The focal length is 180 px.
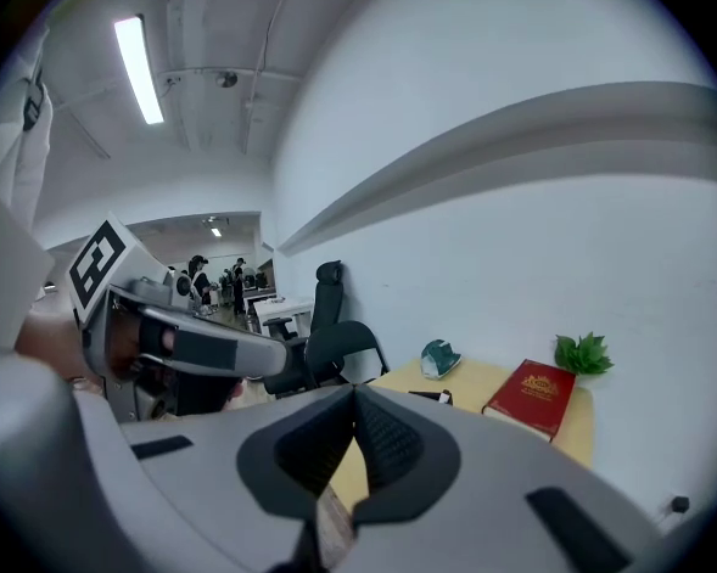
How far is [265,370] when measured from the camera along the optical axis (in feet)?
0.36

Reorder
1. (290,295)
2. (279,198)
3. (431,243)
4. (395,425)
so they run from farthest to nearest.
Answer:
(290,295) → (279,198) → (431,243) → (395,425)

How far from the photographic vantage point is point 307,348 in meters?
0.90

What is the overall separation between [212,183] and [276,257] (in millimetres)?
1591

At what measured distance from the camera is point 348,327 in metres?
1.07

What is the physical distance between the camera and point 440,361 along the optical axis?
1.754 ft

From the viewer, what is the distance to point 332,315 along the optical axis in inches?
47.22

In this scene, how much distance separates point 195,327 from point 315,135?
1564 millimetres

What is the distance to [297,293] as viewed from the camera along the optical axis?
2523 millimetres

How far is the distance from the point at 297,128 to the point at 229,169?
5.570 feet

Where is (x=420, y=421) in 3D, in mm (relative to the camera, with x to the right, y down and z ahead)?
(25, 53, 60)

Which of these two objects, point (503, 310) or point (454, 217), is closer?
point (503, 310)

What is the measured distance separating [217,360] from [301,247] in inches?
85.84

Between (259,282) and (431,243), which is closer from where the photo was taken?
(431,243)

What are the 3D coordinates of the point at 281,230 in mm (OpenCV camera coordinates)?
(-993, -736, 2242)

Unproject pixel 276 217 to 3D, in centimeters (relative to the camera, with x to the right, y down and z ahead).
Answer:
(-115.9, -100.2, 242.1)

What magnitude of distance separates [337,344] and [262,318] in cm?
99.4

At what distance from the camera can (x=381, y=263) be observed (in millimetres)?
999

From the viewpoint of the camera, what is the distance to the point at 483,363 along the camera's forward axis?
0.56 metres

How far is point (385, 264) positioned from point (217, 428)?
3.168ft

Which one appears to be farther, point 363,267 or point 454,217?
point 363,267

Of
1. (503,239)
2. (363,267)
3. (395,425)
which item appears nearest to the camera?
(395,425)

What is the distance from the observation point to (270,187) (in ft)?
8.75
